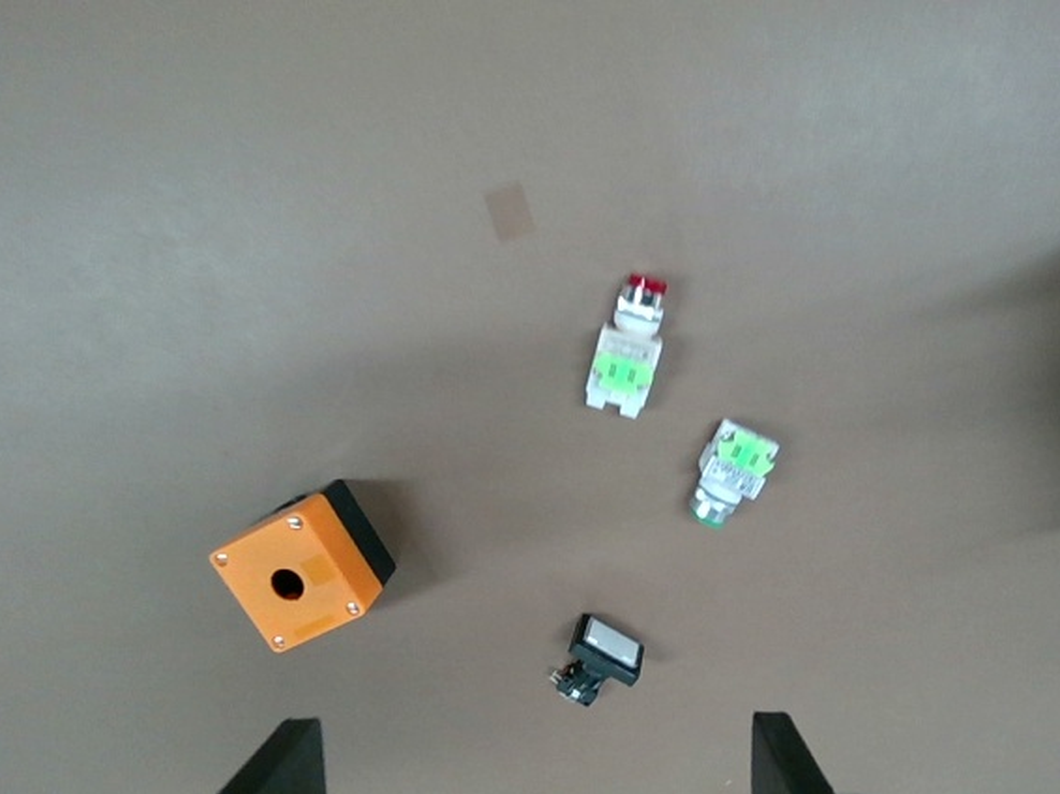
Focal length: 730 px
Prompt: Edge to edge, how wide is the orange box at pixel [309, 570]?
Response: 93 millimetres, roughly.

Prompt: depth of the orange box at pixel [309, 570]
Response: Roughly 441 millimetres from the viewpoint.

